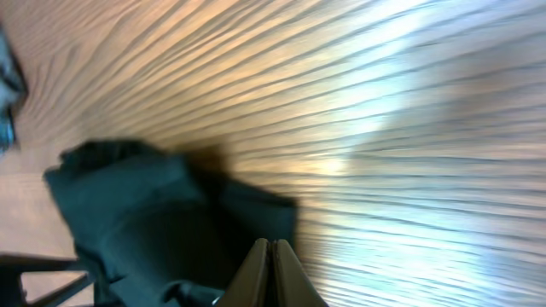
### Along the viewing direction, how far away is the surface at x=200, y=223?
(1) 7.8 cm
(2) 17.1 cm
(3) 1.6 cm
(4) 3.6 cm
2

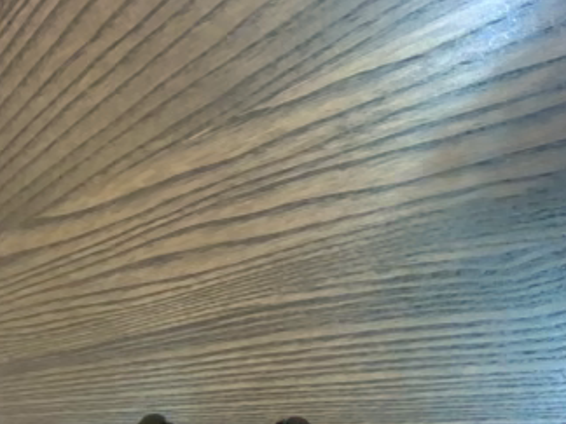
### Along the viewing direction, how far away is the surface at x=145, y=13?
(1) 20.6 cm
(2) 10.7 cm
1

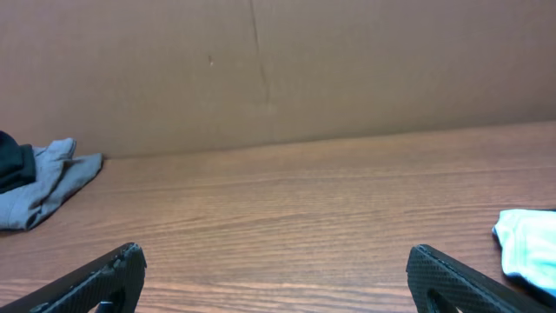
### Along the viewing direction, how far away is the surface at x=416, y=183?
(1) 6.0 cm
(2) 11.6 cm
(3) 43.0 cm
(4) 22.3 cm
3

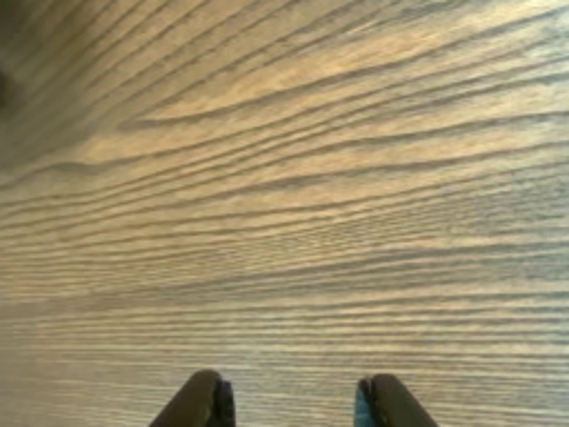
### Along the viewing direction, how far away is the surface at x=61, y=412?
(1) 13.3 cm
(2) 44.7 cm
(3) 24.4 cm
2

